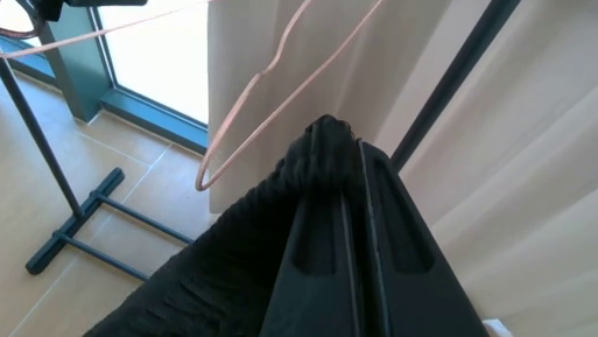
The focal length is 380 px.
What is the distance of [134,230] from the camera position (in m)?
1.212

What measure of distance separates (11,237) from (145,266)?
40.0 cm

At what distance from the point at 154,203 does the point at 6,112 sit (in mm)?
664

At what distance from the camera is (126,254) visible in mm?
1161

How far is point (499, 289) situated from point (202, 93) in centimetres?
114.3

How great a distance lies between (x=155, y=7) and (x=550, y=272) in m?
1.316

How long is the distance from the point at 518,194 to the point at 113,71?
4.649ft

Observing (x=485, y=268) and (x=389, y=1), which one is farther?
(x=485, y=268)

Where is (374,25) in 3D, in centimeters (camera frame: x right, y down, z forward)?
(13.3, -25.3, 65.6)

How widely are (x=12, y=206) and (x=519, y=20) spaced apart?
4.654 ft

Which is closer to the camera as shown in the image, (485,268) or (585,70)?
(585,70)

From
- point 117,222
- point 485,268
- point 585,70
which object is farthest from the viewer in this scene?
point 117,222

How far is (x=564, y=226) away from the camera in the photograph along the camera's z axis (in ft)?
2.463

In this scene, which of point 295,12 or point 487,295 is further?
point 487,295

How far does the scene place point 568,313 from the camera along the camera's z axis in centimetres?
98.2

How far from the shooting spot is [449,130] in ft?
2.404

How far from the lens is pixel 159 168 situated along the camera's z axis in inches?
53.84

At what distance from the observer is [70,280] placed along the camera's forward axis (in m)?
1.103

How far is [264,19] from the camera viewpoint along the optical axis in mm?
739

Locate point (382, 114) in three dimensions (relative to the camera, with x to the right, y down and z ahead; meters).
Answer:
(0.161, -0.103, 0.716)

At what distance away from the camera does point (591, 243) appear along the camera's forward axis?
2.481 ft

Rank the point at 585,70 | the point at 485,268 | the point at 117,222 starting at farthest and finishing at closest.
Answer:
the point at 117,222, the point at 485,268, the point at 585,70

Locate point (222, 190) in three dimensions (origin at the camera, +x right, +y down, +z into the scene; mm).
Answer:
(-243, 70, 1197)
